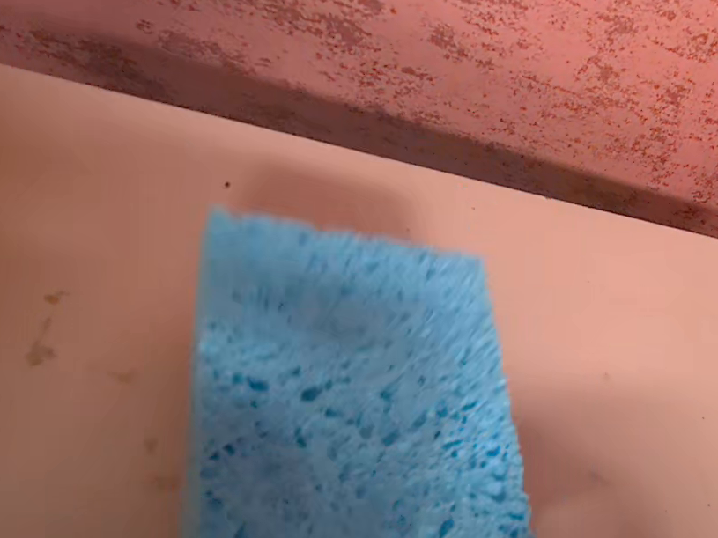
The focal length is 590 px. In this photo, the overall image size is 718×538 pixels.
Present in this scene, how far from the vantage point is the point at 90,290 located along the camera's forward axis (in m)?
0.171

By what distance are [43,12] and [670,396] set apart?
1.141 ft

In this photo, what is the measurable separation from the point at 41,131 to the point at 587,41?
11.57 inches

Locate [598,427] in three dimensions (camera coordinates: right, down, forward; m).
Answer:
(0.082, 0.051, 0.192)

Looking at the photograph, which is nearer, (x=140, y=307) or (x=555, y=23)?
(x=140, y=307)

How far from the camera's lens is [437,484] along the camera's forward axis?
5.55 inches

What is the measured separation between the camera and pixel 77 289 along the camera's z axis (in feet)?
0.559

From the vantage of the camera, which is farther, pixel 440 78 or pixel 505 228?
pixel 440 78

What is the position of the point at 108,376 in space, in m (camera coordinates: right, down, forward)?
(-0.054, 0.023, 0.159)

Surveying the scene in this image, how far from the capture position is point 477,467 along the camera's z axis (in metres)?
0.145

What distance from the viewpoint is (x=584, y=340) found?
216mm

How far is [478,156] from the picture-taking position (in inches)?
16.54

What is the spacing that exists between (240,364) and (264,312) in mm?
15

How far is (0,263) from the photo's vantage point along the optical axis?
169 millimetres

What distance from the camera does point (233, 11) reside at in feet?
1.128

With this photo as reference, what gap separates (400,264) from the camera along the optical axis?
0.175 m

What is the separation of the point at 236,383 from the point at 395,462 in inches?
1.56

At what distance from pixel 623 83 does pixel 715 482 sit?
0.270 metres

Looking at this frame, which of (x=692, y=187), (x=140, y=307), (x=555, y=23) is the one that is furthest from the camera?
(x=692, y=187)

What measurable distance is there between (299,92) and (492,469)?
0.936 feet

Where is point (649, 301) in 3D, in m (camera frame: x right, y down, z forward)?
(0.130, 0.014, 0.244)

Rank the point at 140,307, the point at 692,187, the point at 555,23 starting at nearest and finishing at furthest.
1. the point at 140,307
2. the point at 555,23
3. the point at 692,187

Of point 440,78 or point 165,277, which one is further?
point 440,78
